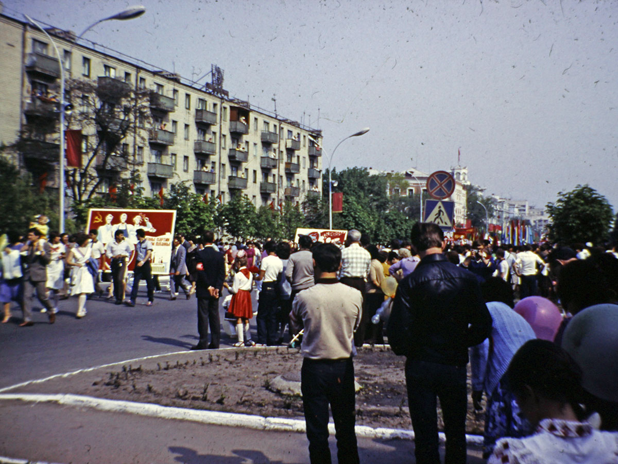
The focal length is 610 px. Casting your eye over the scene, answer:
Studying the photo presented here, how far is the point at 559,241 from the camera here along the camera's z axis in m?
26.0

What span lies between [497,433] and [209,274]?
6.98 metres

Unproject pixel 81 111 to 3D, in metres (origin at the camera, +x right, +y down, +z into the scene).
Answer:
(-15.80, -8.34, 42.25)

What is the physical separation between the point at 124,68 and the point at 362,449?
5140cm

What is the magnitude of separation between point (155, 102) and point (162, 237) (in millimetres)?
25195

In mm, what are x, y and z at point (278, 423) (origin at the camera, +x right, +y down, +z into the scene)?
(-279, 1765, 5637)

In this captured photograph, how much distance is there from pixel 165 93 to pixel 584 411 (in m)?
58.4

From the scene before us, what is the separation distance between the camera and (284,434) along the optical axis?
216 inches

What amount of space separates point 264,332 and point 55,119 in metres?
35.6

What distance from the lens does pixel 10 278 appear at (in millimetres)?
12359

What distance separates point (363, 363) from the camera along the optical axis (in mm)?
8742

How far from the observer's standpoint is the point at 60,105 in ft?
71.3

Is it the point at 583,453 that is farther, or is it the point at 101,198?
the point at 101,198

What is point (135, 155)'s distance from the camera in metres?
47.5

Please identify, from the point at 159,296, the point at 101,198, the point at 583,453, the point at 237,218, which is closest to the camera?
the point at 583,453

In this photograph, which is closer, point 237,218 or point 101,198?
point 101,198

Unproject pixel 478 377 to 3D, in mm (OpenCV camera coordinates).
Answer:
(1367, 1172, 4926)

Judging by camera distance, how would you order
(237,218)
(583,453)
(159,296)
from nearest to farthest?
(583,453), (159,296), (237,218)

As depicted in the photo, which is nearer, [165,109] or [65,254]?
[65,254]

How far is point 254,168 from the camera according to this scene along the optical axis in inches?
2847

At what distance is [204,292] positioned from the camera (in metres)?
9.66

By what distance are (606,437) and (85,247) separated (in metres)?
14.0

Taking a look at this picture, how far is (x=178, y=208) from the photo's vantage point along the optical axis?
46.9 meters
